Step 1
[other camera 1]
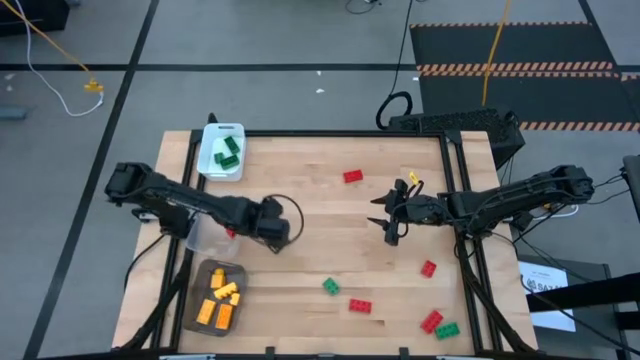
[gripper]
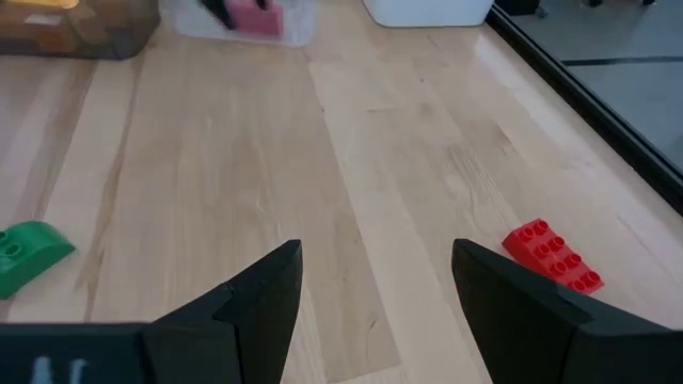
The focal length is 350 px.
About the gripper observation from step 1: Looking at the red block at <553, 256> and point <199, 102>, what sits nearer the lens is the red block at <553, 256>.
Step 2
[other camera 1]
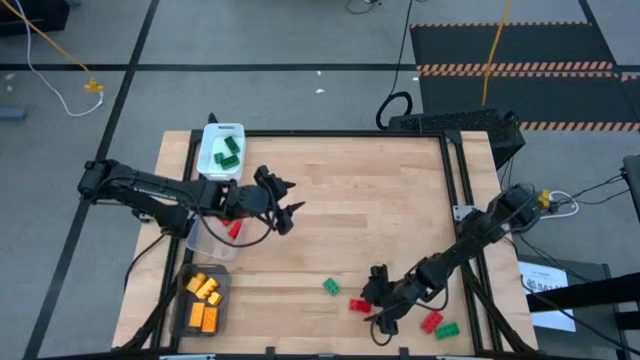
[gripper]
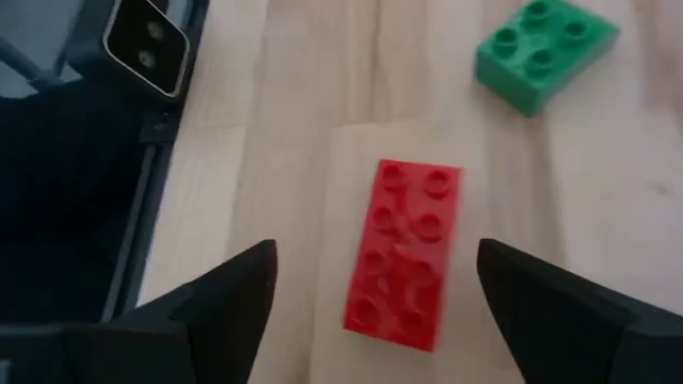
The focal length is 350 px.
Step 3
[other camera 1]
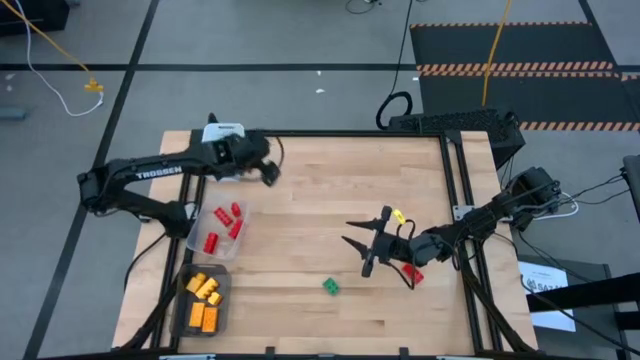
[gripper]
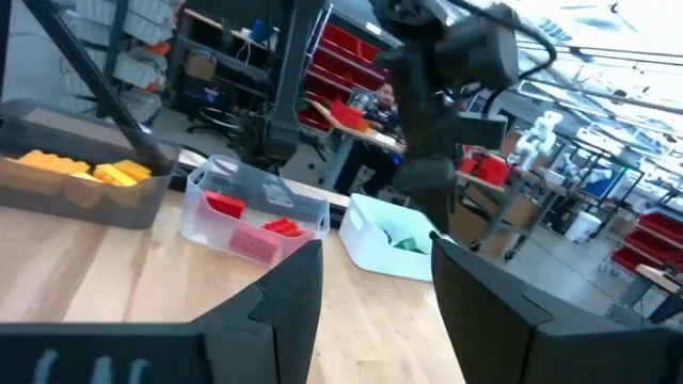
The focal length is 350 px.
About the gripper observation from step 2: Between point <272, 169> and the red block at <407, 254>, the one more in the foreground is the red block at <407, 254>.
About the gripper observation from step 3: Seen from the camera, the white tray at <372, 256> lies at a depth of 549 millimetres.
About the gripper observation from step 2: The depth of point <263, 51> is 189 millimetres.
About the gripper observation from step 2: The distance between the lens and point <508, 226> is 126 millimetres.
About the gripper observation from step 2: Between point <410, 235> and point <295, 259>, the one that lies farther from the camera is point <295, 259>.
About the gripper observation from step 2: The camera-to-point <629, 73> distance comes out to 134 millimetres.
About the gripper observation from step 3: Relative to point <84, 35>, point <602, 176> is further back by 2712 millimetres.
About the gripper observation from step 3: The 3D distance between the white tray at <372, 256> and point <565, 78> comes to 5448 millimetres.
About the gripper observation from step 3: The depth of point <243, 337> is 46 millimetres.
